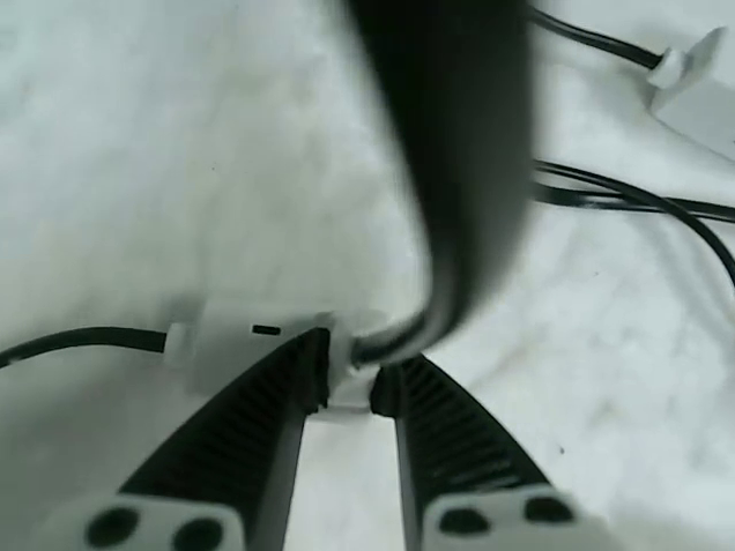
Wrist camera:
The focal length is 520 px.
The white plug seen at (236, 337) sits 0.142 meters from the camera.
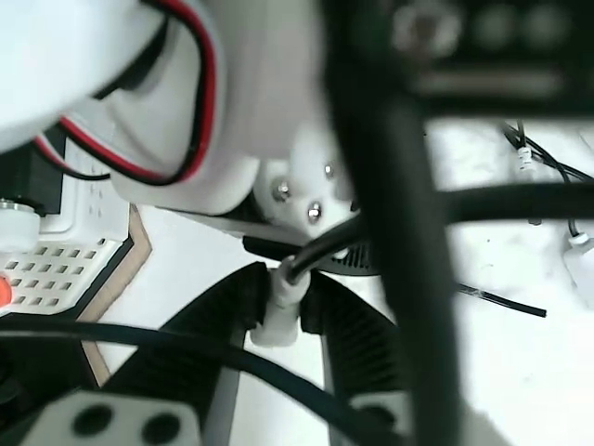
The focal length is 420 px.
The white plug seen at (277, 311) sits 0.127 meters from the camera.
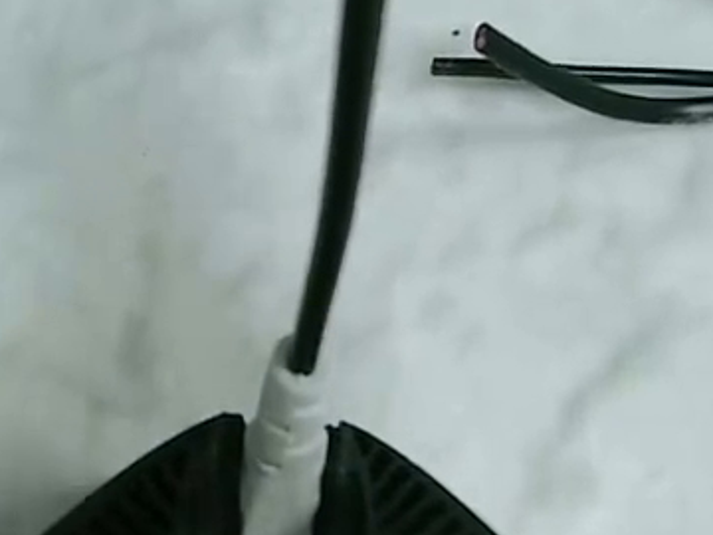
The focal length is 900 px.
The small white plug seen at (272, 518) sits 0.127 meters from the camera.
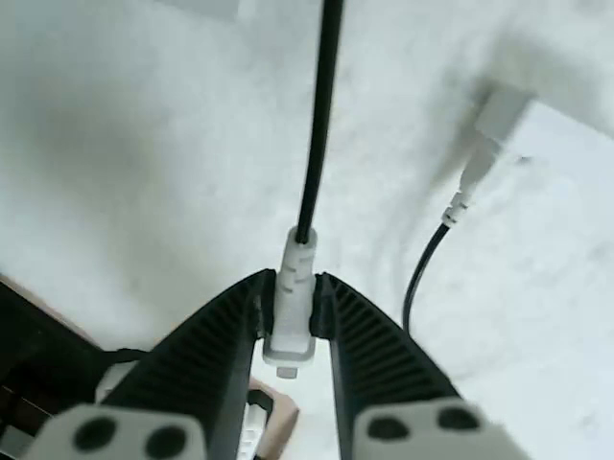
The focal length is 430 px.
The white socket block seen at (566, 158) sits 0.180 meters from the camera.
